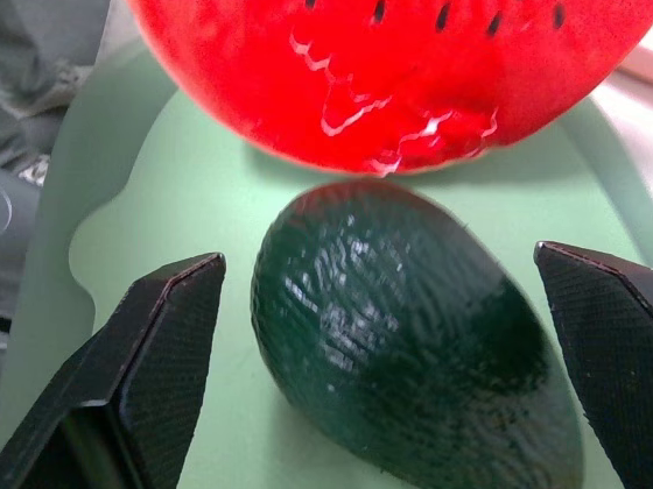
1. For my depth test, please say which of the surface at (357,96) and the surface at (90,112) is the farther object.
The surface at (90,112)
2. In this photo, does the surface at (272,306) lie less than 160 mm from the point the shot was taken from? (Y/N)
Y
3. What's the camera's distance to the surface at (197,280), in mm?
About 83 mm
4. Measure the surface at (371,203) to the surface at (90,112), straight line. Measure in mm.
About 112 mm
5. Q: distance between the surface at (357,96) and the surface at (272,306), in mm?
About 69 mm
6. Can you tell me which is farther away, the surface at (211,84) or the surface at (371,203)?
The surface at (211,84)
7. depth from camera for the surface at (583,401)
Measure in mm.
About 82 mm
